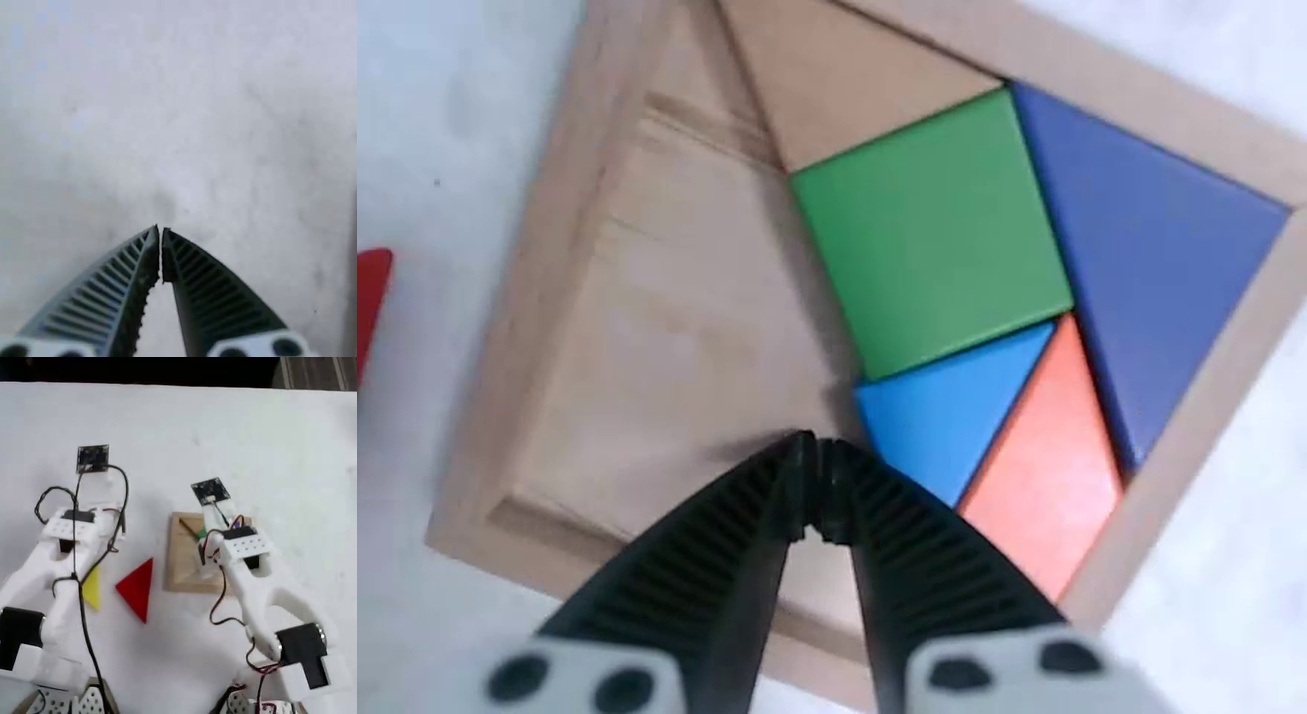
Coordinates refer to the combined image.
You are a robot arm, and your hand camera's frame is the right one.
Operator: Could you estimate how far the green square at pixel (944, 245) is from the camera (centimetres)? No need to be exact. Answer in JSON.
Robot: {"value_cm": 10}
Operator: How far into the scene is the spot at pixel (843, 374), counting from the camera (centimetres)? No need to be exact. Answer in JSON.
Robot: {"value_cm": 11}
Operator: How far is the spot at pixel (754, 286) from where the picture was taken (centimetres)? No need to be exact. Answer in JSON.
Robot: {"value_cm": 11}
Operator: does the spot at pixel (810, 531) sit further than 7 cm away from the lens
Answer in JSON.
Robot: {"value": true}
